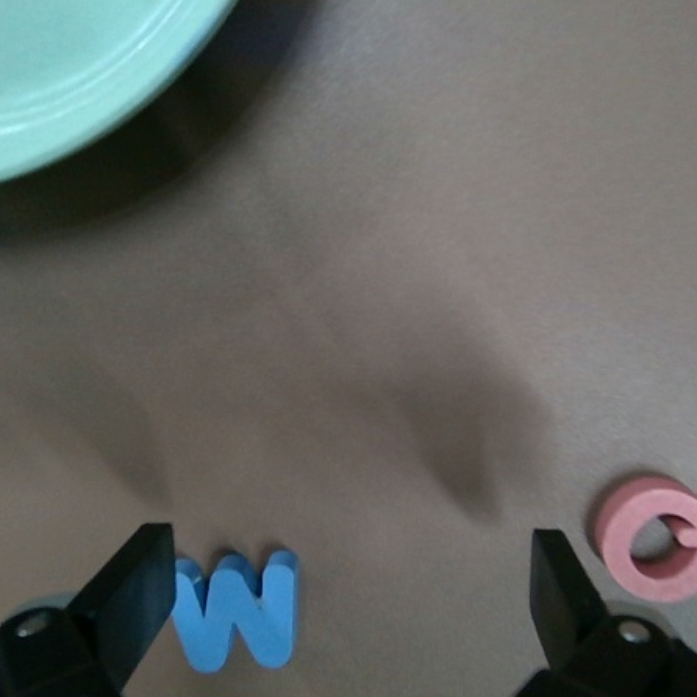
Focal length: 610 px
For the part of the mint green plate at (24,49) to be kept by the crop, which half of the frame should be trimmed off, left or right? Return JSON. -> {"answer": "right"}
In a left-right mirrored copy of this photo, which side shows the mint green plate at (24,49), right or left? Return JSON. -> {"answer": "right"}
